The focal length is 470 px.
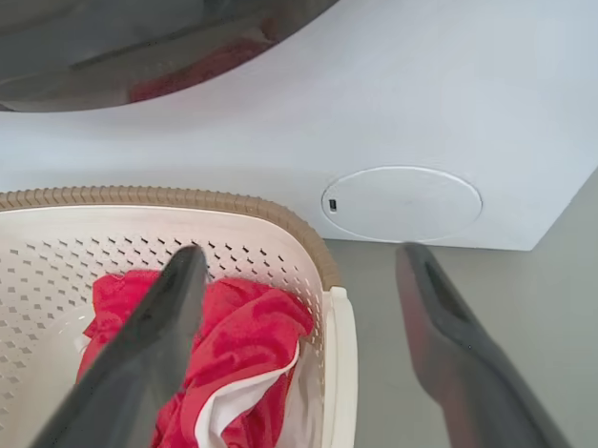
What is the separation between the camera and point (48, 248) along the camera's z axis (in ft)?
1.14

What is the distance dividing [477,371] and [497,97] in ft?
0.73

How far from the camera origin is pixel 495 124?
27.8cm

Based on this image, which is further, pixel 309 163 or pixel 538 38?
pixel 309 163

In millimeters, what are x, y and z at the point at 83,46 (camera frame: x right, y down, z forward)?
(-103, -85, 220)

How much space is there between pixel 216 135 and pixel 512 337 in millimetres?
260

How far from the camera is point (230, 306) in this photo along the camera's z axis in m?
0.32

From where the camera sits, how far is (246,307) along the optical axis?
291mm

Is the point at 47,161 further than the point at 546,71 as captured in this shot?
Yes

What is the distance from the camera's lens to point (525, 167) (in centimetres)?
30.8

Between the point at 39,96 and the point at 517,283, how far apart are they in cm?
35.5

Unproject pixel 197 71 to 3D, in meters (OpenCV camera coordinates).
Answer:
(-0.048, -0.073, 0.222)

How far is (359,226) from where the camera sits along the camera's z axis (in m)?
0.39

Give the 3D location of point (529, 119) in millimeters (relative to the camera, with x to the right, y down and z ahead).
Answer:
(133, -60, 271)

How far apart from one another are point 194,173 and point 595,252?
1.046 feet

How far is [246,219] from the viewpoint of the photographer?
0.29m

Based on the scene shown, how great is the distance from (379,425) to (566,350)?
145 millimetres

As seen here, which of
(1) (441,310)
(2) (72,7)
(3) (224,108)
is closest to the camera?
(1) (441,310)

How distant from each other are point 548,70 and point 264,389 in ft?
0.75

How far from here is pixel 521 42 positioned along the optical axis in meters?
0.23

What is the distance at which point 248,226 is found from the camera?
0.29 m

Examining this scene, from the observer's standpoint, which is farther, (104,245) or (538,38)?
(104,245)

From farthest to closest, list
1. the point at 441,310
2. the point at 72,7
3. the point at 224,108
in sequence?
the point at 224,108
the point at 72,7
the point at 441,310
